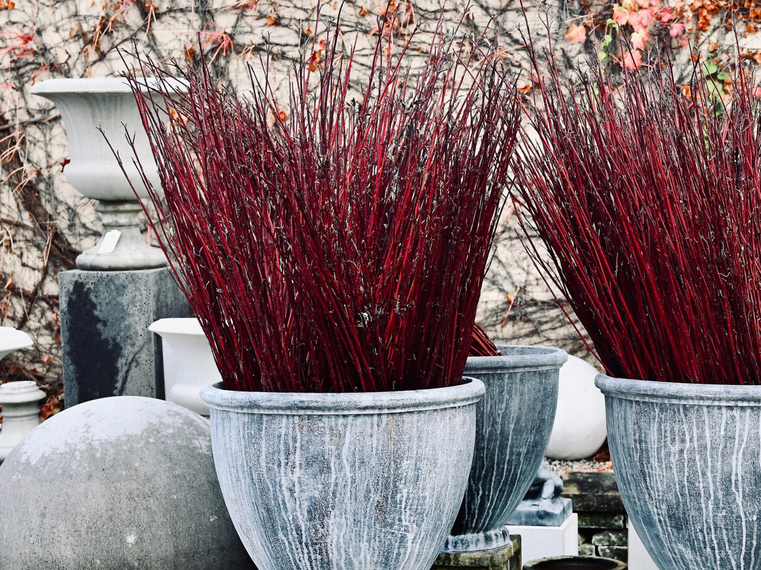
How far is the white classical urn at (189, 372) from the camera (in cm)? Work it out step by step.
Edges: (177, 317), (202, 415)
Real size ~ 32.2 cm
Apparent size = sqrt((202 - 177)**2 + (415 - 317)**2) = 101 px
Focal length ~ 1070 px
Depth = focal length * real size / apparent size = 1070 * 32.2 / 101 = 341.1 cm
